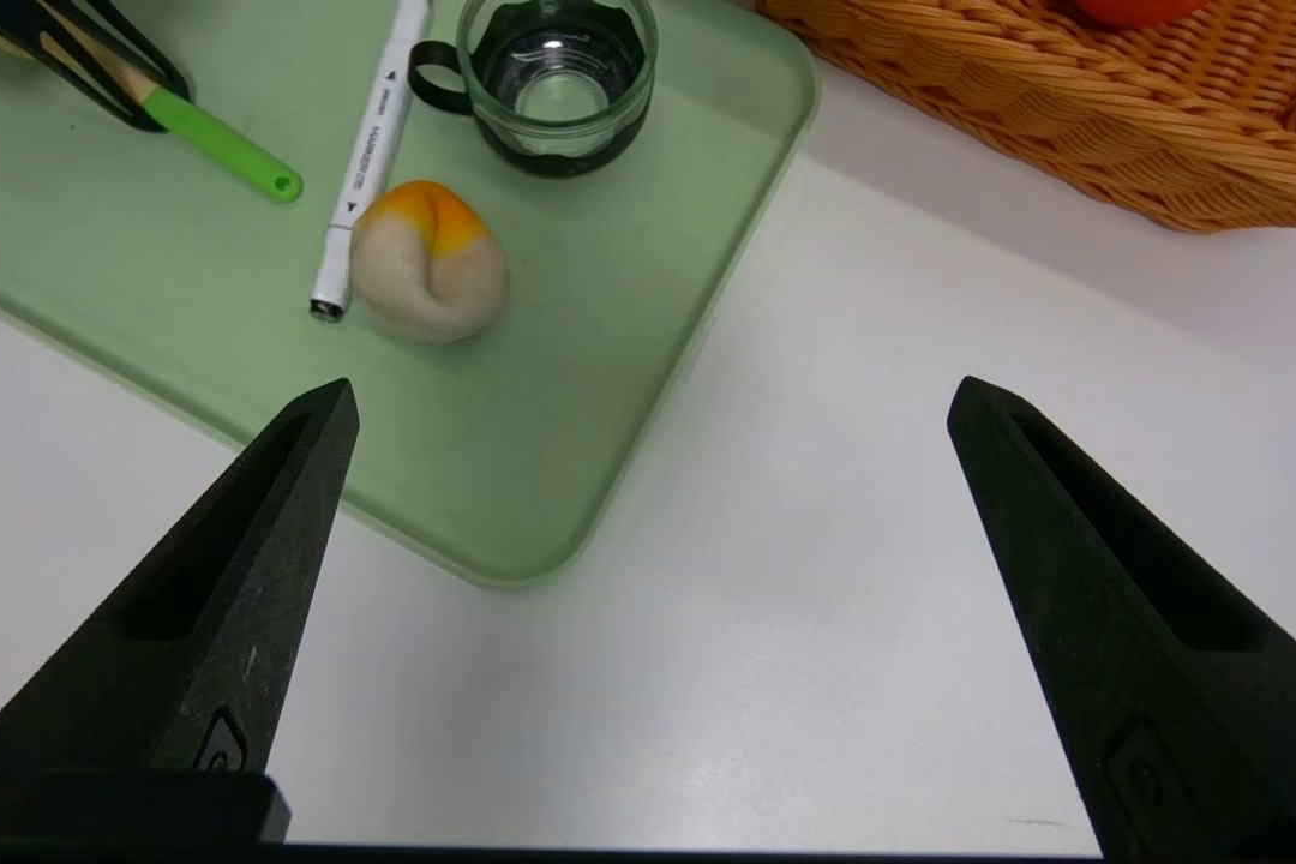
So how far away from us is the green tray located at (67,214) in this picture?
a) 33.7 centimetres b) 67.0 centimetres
a
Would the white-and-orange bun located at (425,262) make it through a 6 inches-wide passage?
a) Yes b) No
a
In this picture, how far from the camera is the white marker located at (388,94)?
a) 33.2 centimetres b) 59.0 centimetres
a
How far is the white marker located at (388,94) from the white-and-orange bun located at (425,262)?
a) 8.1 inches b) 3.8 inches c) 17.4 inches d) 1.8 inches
b
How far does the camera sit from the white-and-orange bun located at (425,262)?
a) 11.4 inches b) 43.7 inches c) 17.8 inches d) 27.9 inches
a
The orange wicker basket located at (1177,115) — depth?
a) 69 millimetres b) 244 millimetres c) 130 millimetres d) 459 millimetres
b
